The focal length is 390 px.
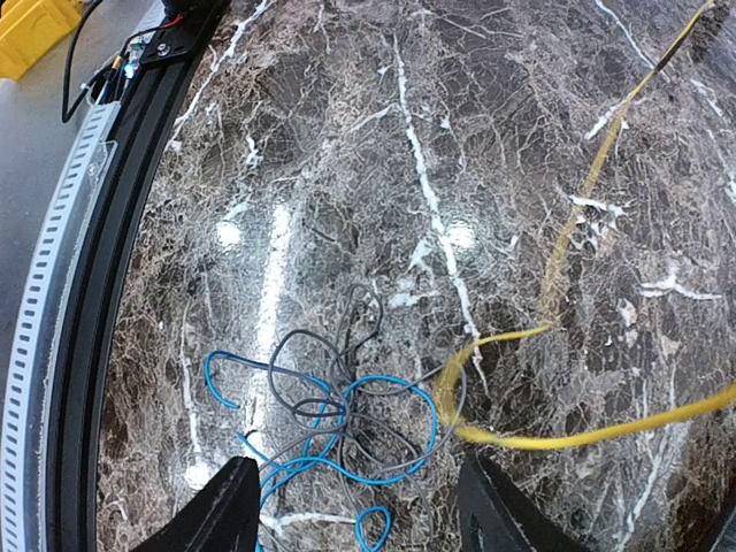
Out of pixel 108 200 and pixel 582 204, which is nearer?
pixel 582 204

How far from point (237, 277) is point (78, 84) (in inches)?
13.99

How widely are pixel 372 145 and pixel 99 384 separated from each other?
0.818 ft

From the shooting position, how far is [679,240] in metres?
0.199

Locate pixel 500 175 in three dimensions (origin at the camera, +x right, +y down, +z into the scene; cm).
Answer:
(9.0, -6.4, 23.1)

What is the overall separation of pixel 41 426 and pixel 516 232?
0.363 m

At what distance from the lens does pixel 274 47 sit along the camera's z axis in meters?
0.300

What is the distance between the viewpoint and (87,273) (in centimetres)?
25.5

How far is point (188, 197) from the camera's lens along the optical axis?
0.261 meters

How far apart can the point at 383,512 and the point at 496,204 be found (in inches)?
7.35

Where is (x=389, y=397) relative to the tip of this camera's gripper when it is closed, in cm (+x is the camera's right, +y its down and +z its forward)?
(1.6, 1.1, 10.7)

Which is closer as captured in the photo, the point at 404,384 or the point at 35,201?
the point at 404,384

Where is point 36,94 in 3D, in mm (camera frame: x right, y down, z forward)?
(-430, -243, 366)

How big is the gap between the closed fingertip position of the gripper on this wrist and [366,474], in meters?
0.109

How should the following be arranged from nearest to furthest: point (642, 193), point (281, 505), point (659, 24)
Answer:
point (281, 505) < point (642, 193) < point (659, 24)

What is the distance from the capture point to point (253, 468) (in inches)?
3.57

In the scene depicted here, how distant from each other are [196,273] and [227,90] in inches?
6.34

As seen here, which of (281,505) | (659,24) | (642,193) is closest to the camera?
(281,505)

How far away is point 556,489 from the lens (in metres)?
0.171

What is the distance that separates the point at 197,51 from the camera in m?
0.317

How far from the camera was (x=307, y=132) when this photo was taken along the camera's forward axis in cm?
26.2

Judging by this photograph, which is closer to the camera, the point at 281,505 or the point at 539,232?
the point at 281,505

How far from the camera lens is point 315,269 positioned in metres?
0.229

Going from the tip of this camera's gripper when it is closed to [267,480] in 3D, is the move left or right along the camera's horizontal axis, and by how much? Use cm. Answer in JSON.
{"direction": "left", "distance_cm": 5.0}

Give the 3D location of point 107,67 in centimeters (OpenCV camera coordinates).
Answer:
(-27.7, -23.2, 33.3)

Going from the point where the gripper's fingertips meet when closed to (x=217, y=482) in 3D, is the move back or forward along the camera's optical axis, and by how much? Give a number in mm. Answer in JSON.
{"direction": "back", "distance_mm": 22}

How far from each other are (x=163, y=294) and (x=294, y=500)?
15.3cm
